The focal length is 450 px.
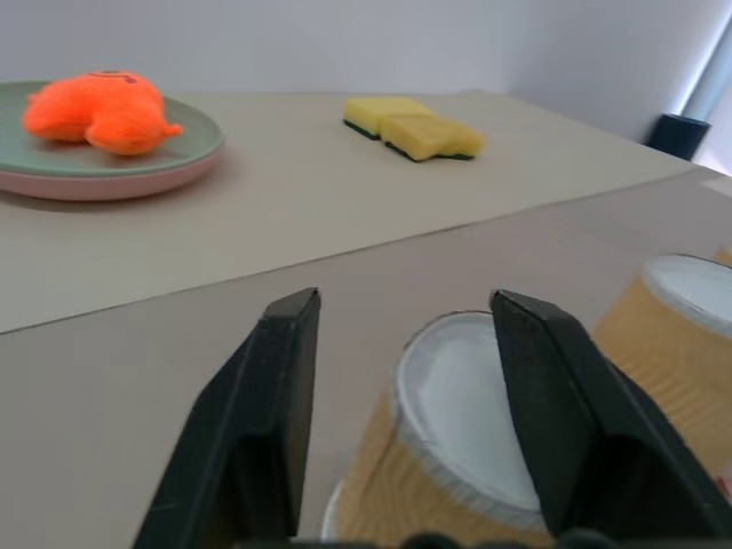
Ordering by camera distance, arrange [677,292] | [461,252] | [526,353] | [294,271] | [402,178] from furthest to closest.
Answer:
[402,178], [461,252], [294,271], [677,292], [526,353]

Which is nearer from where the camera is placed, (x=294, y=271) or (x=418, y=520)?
(x=418, y=520)

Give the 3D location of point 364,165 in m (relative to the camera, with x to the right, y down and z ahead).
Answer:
(-0.003, -0.113, 0.462)

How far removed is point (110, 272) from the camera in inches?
9.87

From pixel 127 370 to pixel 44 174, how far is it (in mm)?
166

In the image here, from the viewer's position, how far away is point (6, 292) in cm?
22.4

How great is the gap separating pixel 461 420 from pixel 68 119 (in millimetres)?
368

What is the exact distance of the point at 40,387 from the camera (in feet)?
0.594

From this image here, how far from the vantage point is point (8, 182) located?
28.1 cm

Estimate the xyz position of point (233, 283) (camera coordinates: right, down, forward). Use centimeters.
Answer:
(-7.7, 0.4, 26.1)

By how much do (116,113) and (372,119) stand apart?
0.959 ft

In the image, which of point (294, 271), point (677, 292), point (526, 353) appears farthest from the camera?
point (294, 271)

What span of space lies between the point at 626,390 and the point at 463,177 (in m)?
0.431

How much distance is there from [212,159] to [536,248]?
0.267 metres

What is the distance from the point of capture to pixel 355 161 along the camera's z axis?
1.525 feet

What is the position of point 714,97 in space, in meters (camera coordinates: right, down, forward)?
(1.033, -0.531, 1.327)

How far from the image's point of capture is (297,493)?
0.074 meters

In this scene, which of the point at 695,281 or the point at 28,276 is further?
the point at 28,276

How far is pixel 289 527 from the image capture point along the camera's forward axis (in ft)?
0.237

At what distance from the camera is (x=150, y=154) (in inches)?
14.05

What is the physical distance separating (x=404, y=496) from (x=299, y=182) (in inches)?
13.26

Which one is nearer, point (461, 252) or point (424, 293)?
point (424, 293)

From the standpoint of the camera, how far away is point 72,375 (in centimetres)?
18.8
